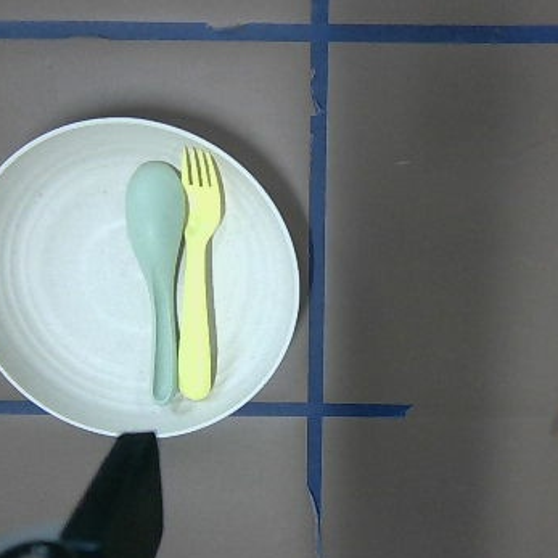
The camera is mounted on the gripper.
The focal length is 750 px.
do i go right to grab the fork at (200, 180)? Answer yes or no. No
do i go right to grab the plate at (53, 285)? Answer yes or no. No
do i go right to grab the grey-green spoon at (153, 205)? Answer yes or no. No
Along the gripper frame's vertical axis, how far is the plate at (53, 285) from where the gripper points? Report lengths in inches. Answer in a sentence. For the arm to point straight at the plate at (53, 285), its up/down shift in gripper coordinates is 1.5 inches down.
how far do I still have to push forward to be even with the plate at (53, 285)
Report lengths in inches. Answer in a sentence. Along where the gripper points, the separation between its tips and the plate at (53, 285) is 12.2 inches.
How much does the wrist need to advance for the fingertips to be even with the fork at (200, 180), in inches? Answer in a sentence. Counting only the direction the gripper points, the fork at (200, 180) is ahead of the jaw tips by 11.6 inches.
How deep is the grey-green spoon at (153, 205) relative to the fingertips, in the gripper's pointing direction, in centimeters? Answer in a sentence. Along the gripper's pointing direction, the grey-green spoon at (153, 205) lies ahead of the fingertips by 28.9 centimeters.
